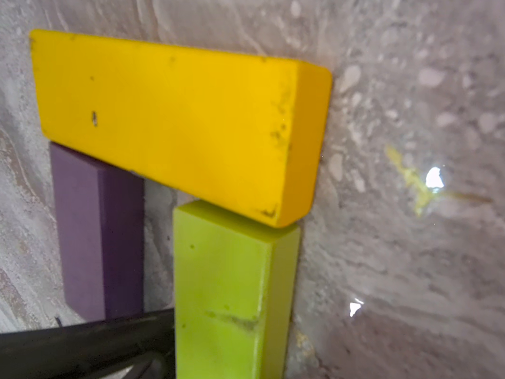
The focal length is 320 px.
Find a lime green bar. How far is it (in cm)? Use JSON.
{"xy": [236, 259], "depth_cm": 7.4}
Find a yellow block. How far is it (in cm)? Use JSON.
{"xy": [210, 121], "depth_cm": 6.7}
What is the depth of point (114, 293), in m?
0.111
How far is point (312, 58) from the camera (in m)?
0.068
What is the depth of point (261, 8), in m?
0.071
